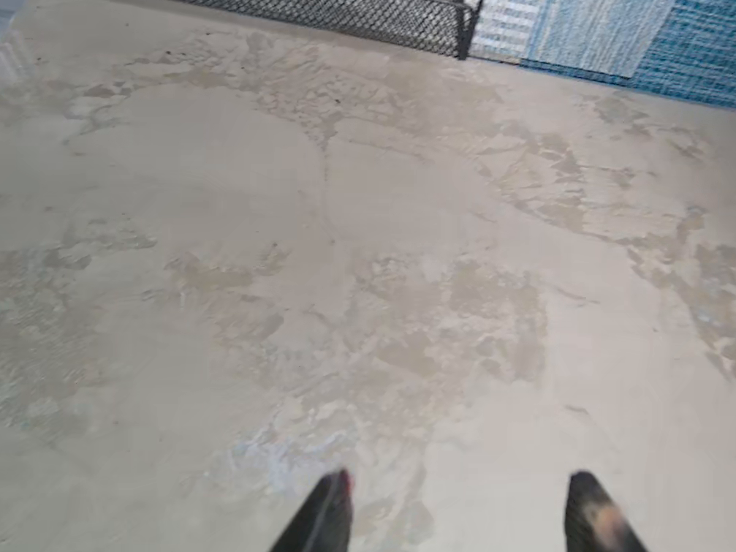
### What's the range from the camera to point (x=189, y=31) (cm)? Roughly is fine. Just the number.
44

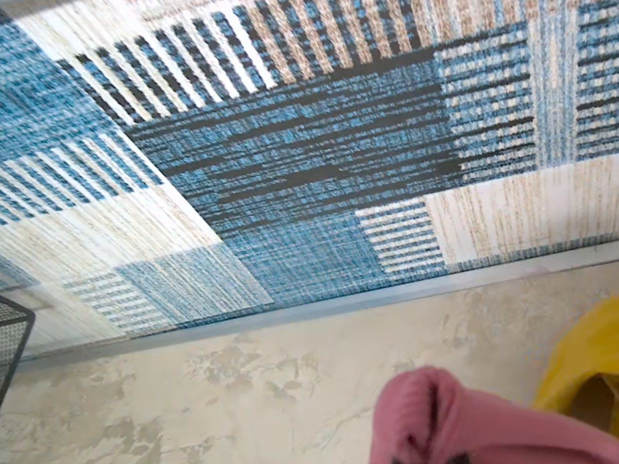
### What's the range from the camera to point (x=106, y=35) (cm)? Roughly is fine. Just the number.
34

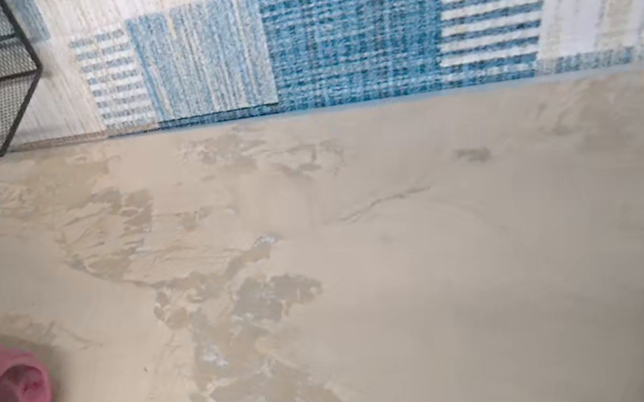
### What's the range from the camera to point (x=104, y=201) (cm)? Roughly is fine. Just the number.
50

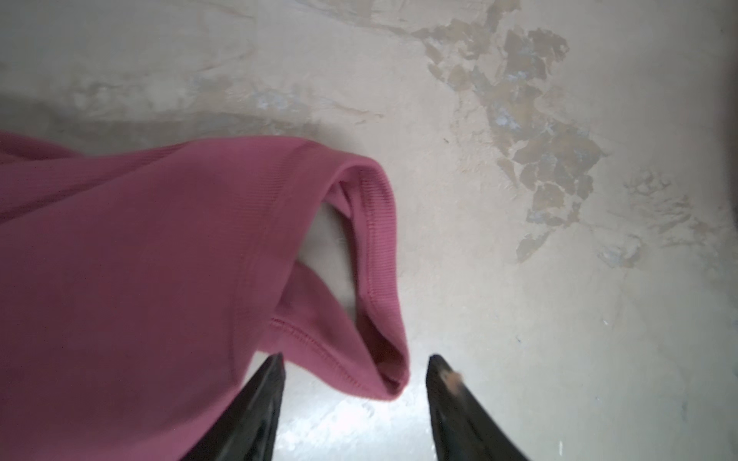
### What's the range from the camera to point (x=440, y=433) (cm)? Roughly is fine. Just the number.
8

